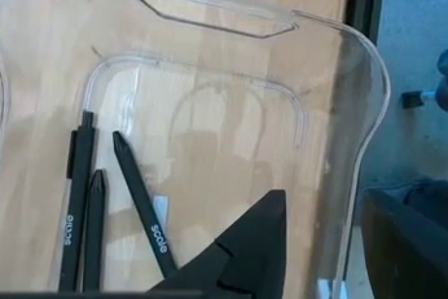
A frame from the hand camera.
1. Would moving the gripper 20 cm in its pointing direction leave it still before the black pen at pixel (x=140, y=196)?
no
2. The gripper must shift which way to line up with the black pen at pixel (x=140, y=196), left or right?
left
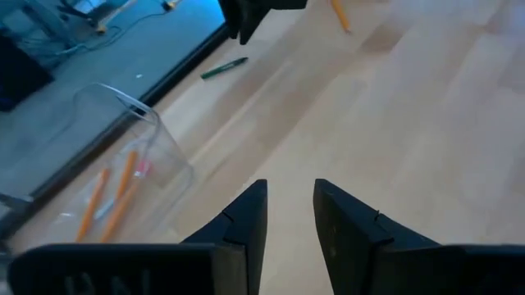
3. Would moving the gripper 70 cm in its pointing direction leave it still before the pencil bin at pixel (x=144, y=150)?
no
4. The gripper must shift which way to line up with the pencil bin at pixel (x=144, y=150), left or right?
left
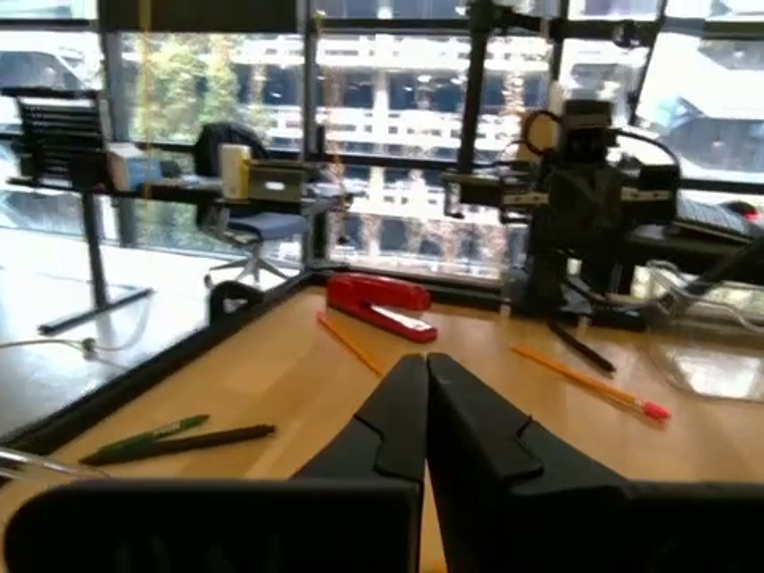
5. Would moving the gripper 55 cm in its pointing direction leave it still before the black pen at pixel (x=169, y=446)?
no
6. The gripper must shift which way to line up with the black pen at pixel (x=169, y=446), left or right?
left
